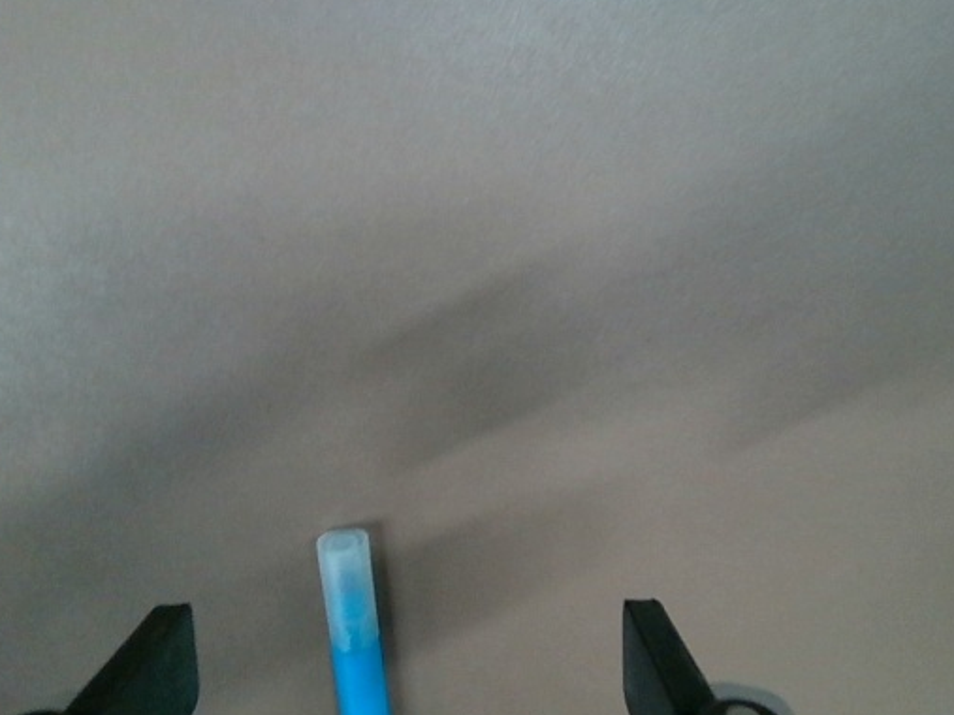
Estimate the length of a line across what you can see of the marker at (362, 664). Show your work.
Real span ≈ 1.6 cm
Edges: (333, 668), (385, 661)
Span in the image = √((385 - 333)² + (668 - 661)²) = 52 px
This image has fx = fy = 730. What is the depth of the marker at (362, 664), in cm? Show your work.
Depth = focal length × real span / span in the image = 730 × 1.6 / 52 = 22.5 cm
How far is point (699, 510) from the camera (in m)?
0.23
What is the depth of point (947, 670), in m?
0.25
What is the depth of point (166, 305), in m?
0.20
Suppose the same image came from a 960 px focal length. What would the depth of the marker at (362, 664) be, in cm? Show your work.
Depth = focal length × real span / span in the image = 960 × 1.6 / 52 = 29.5 cm
